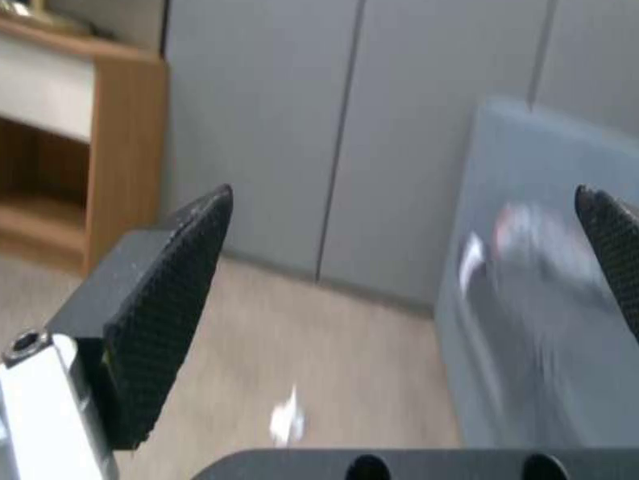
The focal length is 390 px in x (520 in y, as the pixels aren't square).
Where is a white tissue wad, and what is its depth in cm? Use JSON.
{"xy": [286, 419], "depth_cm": 80.9}
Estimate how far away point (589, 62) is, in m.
1.271
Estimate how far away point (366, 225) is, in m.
1.359
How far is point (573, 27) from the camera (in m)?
1.252
